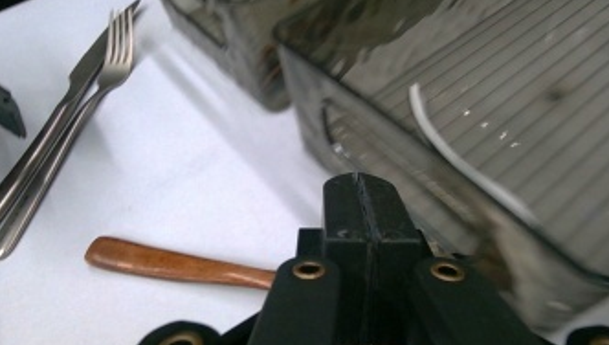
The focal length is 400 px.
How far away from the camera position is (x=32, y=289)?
205 mm

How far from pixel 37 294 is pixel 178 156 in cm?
10.0

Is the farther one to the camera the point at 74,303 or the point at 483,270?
the point at 74,303

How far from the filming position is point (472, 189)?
11.4 cm

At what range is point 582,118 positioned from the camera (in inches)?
8.31

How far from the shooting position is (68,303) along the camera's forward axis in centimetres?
19.7

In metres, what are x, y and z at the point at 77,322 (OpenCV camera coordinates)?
(-0.107, 0.071, 0.190)

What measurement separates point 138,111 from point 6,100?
7.5 centimetres

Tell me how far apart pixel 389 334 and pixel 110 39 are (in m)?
0.321

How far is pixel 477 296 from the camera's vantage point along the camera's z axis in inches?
2.42

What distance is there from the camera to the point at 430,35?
0.247 metres

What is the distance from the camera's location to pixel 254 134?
0.243 metres

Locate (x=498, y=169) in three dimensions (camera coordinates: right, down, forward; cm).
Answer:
(9.9, -0.1, 20.1)

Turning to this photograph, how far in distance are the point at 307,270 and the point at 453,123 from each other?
0.179 m

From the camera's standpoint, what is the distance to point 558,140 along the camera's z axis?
205 mm

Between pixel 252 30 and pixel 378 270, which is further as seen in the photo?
pixel 252 30

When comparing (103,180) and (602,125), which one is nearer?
(602,125)
